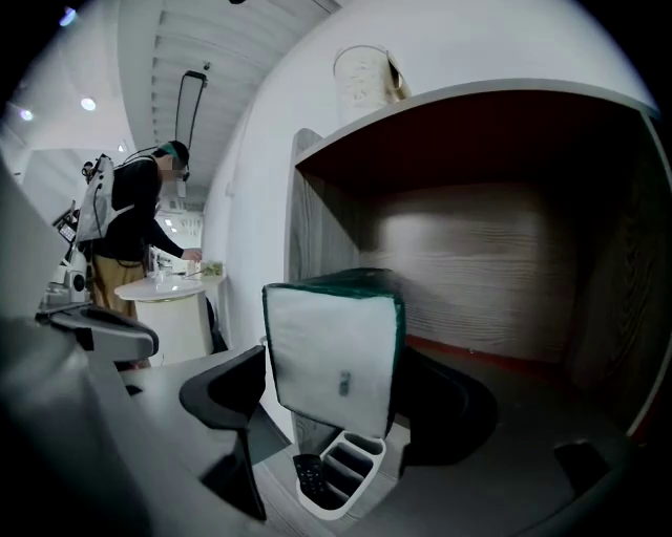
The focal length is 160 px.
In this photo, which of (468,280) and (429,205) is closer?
(468,280)

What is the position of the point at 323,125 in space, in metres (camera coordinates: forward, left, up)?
(0.305, 0.030, 0.342)

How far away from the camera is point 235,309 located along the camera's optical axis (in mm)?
801

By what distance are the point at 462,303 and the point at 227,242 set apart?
46.23 inches

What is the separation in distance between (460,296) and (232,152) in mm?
1842

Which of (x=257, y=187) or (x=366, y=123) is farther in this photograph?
(x=257, y=187)

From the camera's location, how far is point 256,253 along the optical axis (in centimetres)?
56.2

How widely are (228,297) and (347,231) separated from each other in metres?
1.027

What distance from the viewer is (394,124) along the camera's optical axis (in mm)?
87

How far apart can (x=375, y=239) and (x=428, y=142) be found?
0.153m

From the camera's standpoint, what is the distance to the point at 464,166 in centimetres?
11.7

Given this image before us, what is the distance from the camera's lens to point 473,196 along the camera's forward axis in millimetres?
146

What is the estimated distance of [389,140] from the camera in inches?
4.14

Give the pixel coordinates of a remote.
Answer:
[311, 475]

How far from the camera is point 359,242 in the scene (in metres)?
0.254

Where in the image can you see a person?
(137, 226)

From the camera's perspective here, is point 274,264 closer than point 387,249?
No

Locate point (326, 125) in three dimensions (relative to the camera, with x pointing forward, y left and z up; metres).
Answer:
(0.299, 0.024, 0.336)

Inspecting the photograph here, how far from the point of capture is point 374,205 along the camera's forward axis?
0.238m
